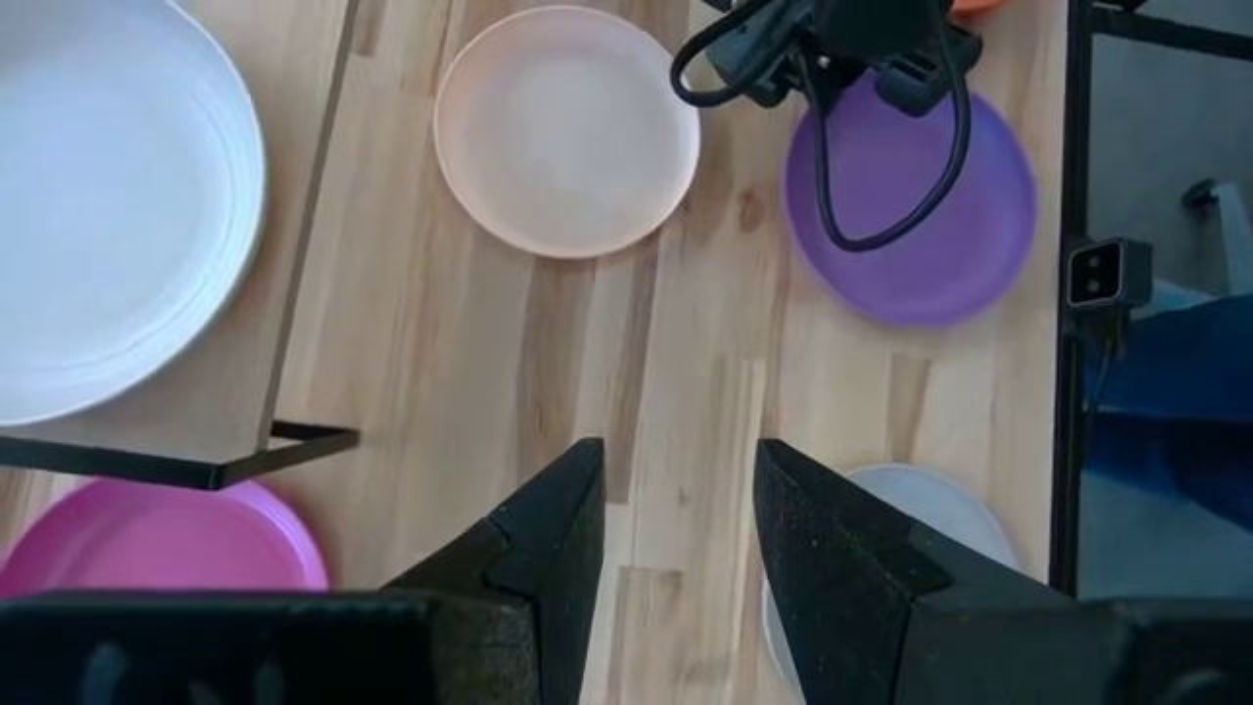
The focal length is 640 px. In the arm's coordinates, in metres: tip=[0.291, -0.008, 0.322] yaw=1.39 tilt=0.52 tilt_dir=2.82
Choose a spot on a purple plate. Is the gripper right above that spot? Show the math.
Purple plate: pixel (925, 282)
Going straight down, the gripper lands at: (608, 466)
Offset right in the image ≈ 0.239 m
Offset up in the image ≈ 0.137 m
Image right, in the arm's axes = (cos(yaw), sin(yaw)) = (cos(1.39), sin(1.39)) = (0.180, 0.984)
Image up, in the arm's axes = (-sin(yaw), cos(yaw)) = (-0.984, 0.180)
Move = offset right × image right + offset up × image up = 0.239 × (0.180, 0.984) + 0.137 × (-0.984, 0.180) = (-0.092, 0.260) m
Goal = tip + move = (0.291, -0.008) + (-0.092, 0.260) = (0.199, 0.252) m
Length of the move = √((-0.092)² + 0.260²) = 0.276 m
Lined up (within 0.02 m)? 0.276 ≥ 0.02, so no
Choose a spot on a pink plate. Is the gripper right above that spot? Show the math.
Pink plate: pixel (128, 537)
Going straight down, the gripper lands at: (608, 466)
Offset right in the image ≈ -0.303 m
Offset up in the image ≈ -0.046 m
Image right, in the arm's axes = (cos(yaw), sin(yaw)) = (cos(1.39), sin(1.39)) = (0.180, 0.984)
Image up, in the arm's axes = (-sin(yaw), cos(yaw)) = (-0.984, 0.180)
Move = offset right × image right + offset up × image up = -0.303 × (0.180, 0.984) + (-0.046) × (-0.984, 0.180) = (-0.009, -0.306) m
Goal = tip + move = (0.291, -0.008) + (-0.009, -0.306) = (0.282, -0.314) m
Length of the move = √((-0.009)² + (-0.306)²) = 0.306 m
Lined up (within 0.02 m)? 0.306 ≥ 0.02, so no
